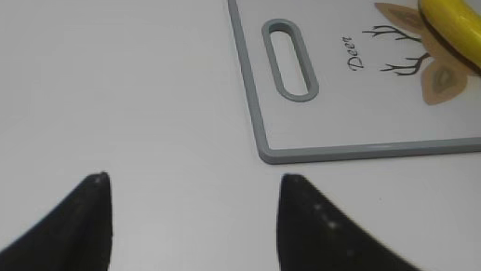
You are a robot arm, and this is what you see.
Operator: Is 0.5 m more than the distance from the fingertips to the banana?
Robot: yes
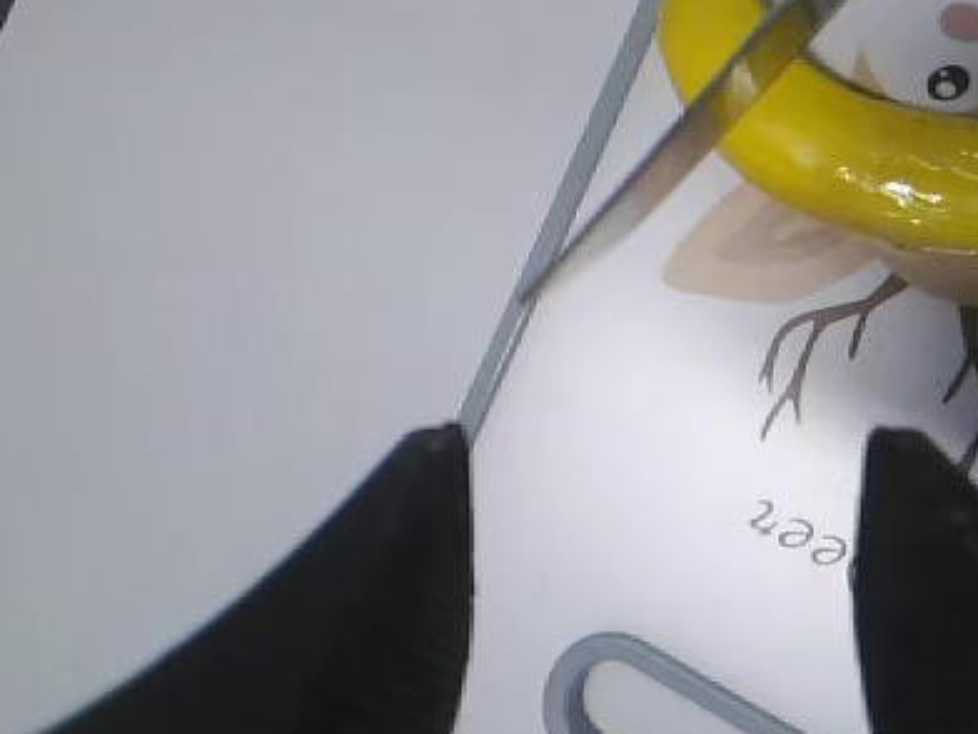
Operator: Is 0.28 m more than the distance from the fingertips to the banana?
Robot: yes
